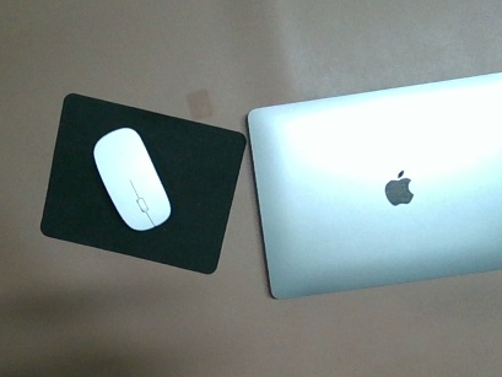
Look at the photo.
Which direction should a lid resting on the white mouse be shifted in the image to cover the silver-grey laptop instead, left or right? right
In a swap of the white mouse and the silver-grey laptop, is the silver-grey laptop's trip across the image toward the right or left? left
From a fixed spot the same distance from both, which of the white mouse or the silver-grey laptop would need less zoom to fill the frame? the silver-grey laptop
